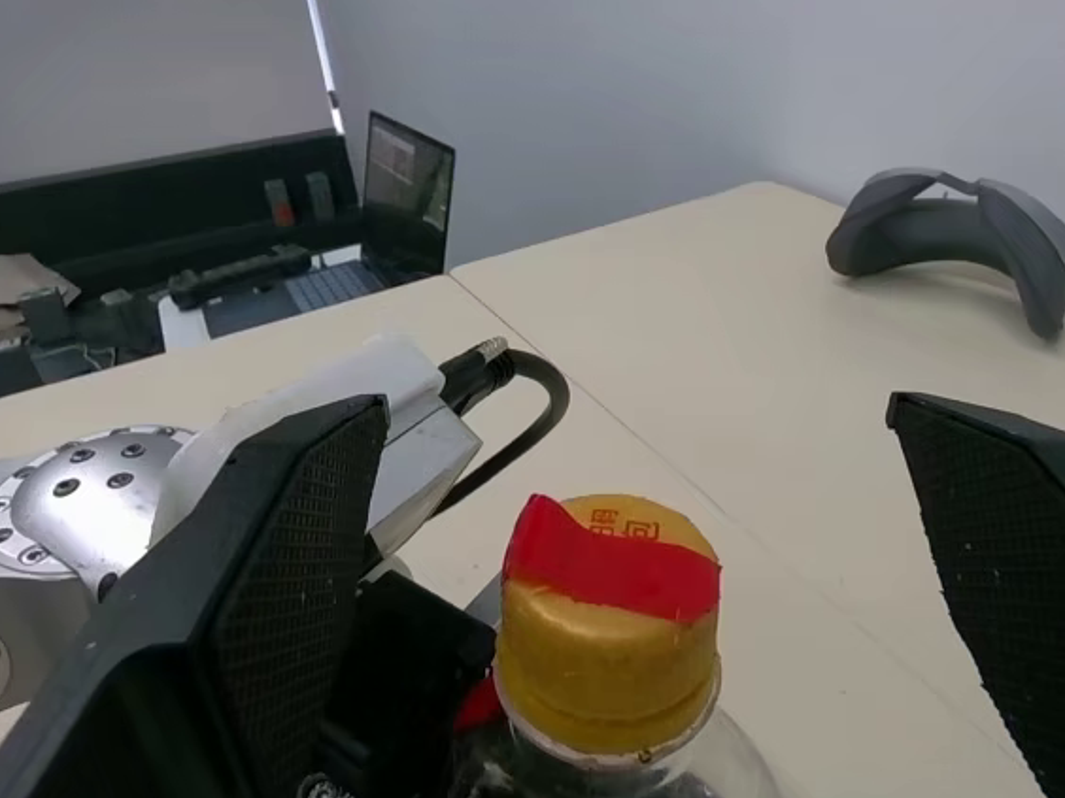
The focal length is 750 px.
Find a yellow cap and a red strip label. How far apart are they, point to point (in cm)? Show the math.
Yellow cap: at (614, 681), depth ≈ 8.5 cm
Red strip label: at (631, 572), depth ≈ 9.2 cm
Difference in the image plane ≈ 1.1 cm
Depth difference = 9.2 - 8.5 = 0.7 cm
Straight-line distance = √(difference in the image plane² + depth difference²) = √(1.1² + 0.7²) = 1.3 cm
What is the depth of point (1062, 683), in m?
0.069
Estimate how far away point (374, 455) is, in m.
0.095
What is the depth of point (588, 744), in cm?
8.8
